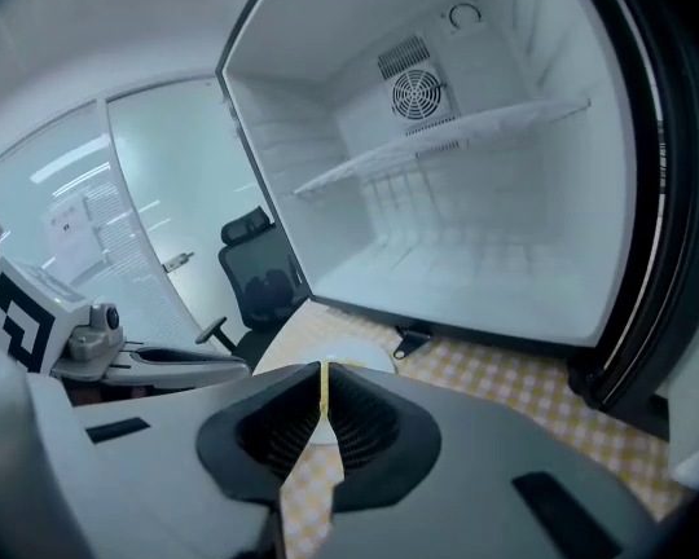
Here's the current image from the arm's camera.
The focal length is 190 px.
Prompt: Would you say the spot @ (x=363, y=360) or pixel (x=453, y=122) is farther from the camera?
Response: the spot @ (x=363, y=360)

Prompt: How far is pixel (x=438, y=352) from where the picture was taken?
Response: 223 millimetres

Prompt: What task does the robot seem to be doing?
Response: Something involving the open mini fridge

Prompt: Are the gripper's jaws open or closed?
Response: The jaws look closed or nearly closed, with their tips close together.

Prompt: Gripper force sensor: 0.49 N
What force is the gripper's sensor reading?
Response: 0.49 N

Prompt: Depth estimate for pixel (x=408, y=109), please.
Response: 249 millimetres

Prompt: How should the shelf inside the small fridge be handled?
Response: Avoid bumping or pressing hard on it, so it doesn't come loose.

